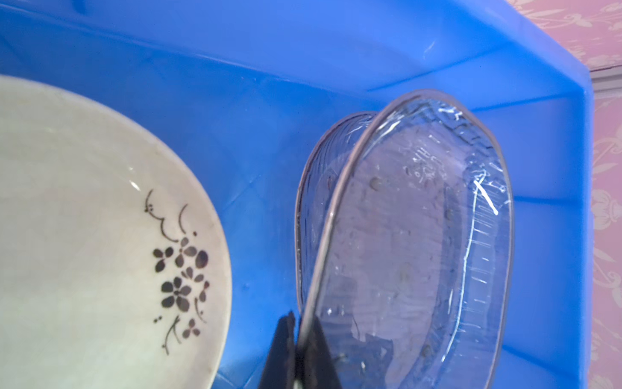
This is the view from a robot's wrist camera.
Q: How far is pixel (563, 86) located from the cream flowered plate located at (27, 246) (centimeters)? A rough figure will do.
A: roughly 27 centimeters
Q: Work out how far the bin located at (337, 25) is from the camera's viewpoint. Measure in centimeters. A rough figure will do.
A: roughly 11 centimeters
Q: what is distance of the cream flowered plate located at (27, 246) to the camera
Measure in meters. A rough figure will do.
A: roughly 0.10 meters
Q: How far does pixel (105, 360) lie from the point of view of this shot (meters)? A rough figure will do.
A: roughly 0.12 meters
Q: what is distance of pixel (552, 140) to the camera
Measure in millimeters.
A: roughly 185 millimeters
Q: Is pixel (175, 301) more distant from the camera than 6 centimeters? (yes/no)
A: yes
